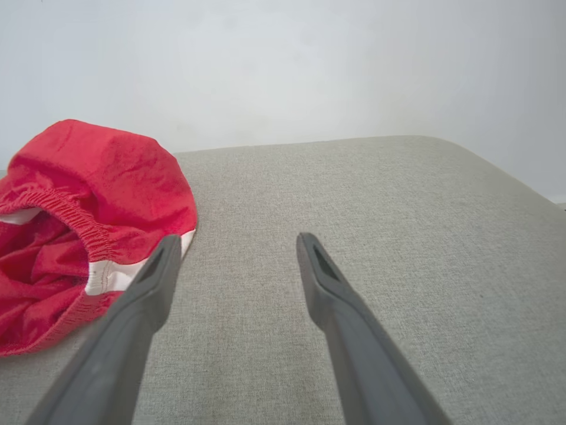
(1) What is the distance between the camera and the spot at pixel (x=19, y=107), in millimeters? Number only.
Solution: 548
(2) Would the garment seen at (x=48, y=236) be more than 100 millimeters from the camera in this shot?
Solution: Yes
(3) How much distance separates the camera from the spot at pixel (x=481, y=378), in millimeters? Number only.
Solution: 178
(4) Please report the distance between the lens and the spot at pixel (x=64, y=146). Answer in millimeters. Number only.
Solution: 212
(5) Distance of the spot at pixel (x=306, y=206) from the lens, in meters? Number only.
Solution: 0.311
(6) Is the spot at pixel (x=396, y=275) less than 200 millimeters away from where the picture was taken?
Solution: No
